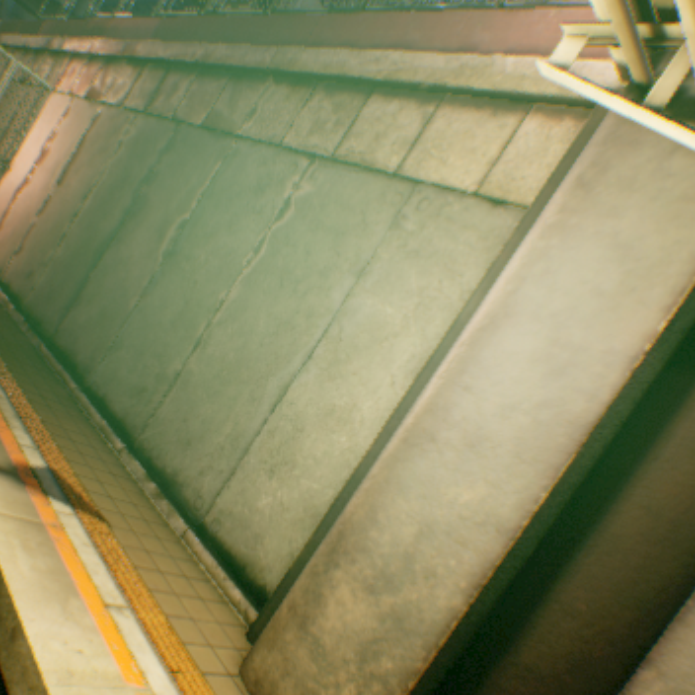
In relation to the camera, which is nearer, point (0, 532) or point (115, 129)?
point (0, 532)

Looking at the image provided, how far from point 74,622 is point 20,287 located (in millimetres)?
10753

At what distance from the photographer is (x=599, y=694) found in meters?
3.93

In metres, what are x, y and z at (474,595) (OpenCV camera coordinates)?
(0.84, 1.68, 4.24)

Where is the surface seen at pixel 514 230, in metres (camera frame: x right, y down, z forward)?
(1.45, -1.02, 5.98)

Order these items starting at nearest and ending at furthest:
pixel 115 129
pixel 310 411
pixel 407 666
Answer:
pixel 407 666 < pixel 310 411 < pixel 115 129

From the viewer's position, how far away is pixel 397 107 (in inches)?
318

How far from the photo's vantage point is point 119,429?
29.1 ft

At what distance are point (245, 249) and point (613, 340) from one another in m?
5.55

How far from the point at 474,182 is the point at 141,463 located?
5322mm

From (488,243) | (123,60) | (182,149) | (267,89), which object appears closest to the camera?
(488,243)

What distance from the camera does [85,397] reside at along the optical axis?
31.2 feet

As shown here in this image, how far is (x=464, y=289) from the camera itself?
6.41 meters

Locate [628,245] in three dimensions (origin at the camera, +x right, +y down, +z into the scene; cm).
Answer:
(192, -68, 472)

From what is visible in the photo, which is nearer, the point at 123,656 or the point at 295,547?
the point at 123,656

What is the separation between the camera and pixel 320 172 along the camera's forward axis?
8.51m

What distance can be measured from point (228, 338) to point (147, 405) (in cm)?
166

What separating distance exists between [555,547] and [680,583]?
750 mm

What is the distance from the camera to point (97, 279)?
1112 cm

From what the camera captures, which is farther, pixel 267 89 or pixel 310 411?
pixel 267 89

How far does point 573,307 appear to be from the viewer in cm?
476

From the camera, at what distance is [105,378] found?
9.64 meters

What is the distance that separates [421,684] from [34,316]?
1079 centimetres
